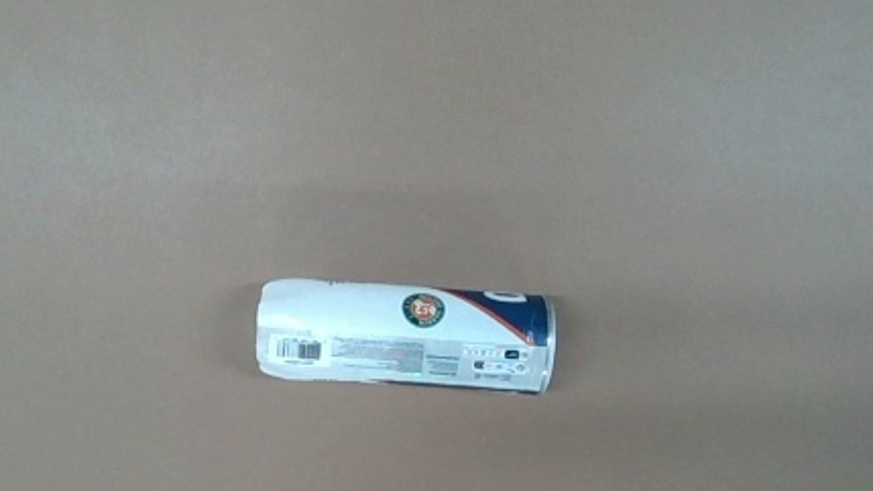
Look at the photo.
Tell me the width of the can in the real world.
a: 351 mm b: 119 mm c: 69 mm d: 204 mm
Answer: c
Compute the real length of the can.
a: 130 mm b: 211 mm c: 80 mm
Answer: b
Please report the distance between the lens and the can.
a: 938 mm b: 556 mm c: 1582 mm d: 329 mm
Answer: b
